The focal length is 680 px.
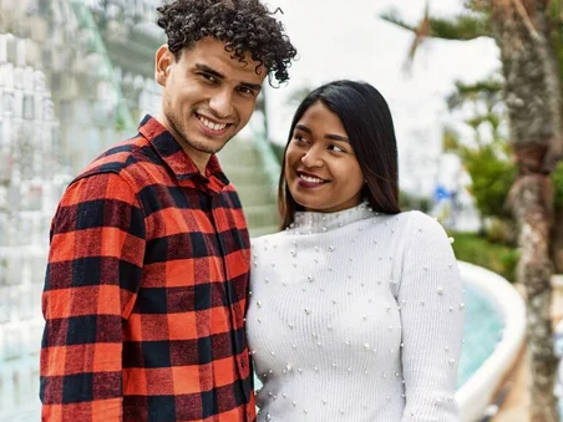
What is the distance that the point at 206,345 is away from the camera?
4.66 ft

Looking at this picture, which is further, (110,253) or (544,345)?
(544,345)

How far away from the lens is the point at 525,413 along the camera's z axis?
445 cm

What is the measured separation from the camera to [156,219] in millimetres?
1367

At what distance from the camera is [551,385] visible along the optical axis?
3852 mm

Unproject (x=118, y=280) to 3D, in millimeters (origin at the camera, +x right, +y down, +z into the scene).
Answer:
(-299, 128, 1272)

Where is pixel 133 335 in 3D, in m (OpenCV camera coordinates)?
(-0.29, 0.24, 1.34)

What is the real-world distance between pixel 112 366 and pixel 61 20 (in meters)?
2.57

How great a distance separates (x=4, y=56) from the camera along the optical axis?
2.95m

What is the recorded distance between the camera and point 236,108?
1.55m

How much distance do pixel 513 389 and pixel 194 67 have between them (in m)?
4.24

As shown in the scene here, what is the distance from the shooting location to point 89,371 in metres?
1.24

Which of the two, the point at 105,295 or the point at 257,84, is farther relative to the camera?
the point at 257,84

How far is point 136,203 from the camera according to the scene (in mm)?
1324

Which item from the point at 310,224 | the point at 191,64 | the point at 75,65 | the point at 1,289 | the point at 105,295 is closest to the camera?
the point at 105,295

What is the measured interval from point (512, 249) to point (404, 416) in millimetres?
10348

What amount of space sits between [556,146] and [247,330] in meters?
2.81

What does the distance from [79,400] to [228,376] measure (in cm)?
35

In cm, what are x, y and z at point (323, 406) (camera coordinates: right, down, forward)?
(10, 46, 160)

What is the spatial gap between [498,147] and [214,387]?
39.6ft

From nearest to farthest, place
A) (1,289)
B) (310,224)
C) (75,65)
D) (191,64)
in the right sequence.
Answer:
(191,64), (310,224), (1,289), (75,65)

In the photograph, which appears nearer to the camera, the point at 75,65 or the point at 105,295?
the point at 105,295

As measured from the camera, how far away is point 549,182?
157 inches
